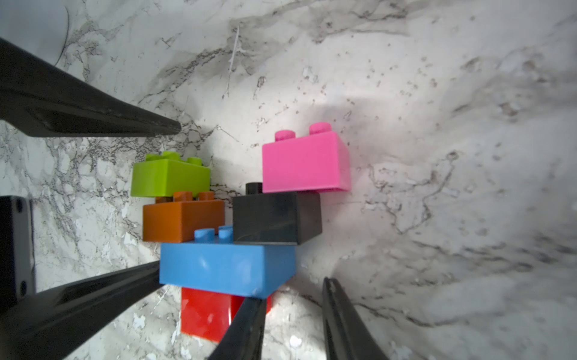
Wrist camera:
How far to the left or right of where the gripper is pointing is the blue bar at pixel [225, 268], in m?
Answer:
0.027 meters to the left
